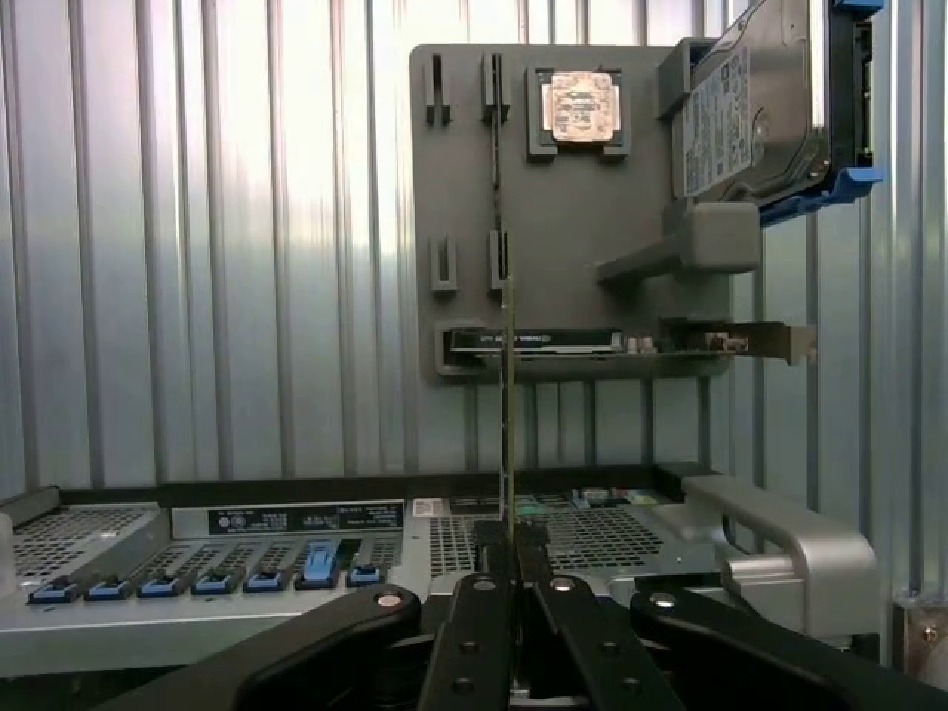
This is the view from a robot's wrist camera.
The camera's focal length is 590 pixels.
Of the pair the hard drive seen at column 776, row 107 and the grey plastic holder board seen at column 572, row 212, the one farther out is the grey plastic holder board.
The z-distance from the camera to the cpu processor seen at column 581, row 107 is 36.2 centimetres.
